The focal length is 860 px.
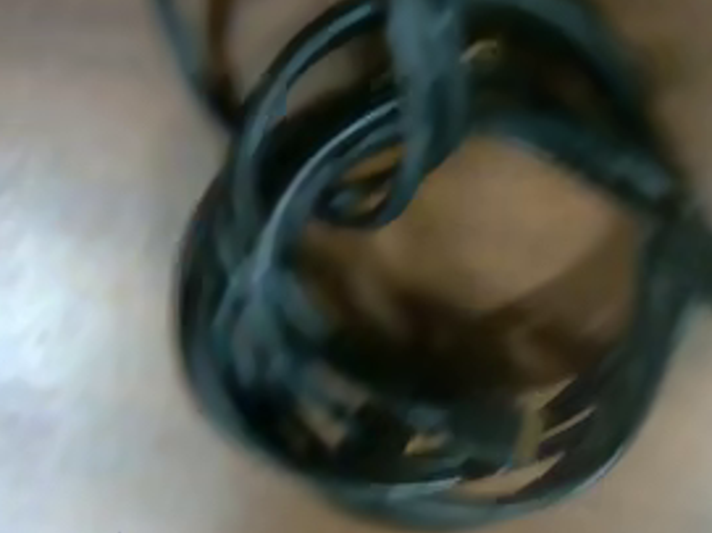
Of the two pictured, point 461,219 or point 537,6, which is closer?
point 537,6

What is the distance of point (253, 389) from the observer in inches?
9.49

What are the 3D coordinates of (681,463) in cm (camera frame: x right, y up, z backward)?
(9.4, -5.8, -23.5)

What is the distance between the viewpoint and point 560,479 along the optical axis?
0.240 meters

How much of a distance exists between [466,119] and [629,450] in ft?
0.360

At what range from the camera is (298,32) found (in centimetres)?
21.0

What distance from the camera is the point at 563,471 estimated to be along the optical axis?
9.43 inches

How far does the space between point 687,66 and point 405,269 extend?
9.0 cm

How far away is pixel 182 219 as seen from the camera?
0.810 ft

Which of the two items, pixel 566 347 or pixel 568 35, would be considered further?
pixel 566 347

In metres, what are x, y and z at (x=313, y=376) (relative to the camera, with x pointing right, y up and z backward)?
(-0.010, -0.030, -0.239)

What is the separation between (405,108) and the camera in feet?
0.648

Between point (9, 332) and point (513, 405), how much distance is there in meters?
0.153

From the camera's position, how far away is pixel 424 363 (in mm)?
245

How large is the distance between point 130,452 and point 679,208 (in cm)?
18.9

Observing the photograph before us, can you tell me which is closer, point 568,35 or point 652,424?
point 568,35

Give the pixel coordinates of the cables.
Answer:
[413, 253]

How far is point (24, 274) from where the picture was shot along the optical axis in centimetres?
27.0
